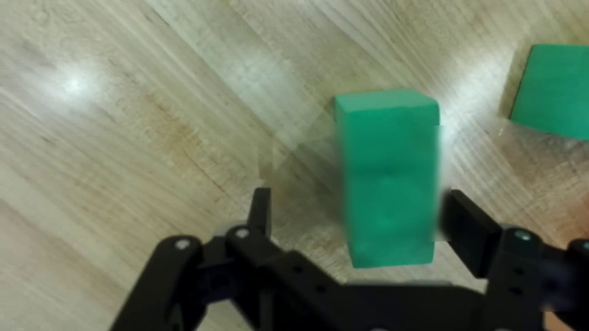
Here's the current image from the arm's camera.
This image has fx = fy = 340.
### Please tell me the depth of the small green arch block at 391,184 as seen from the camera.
5.7 inches or so.

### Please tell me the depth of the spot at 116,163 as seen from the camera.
6.9 inches or so.

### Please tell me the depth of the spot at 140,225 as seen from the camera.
7.4 inches or so.

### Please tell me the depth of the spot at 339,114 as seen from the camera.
5.9 inches or so.

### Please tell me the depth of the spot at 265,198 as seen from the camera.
5.6 inches or so.

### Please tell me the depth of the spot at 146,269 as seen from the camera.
3.8 inches or so.

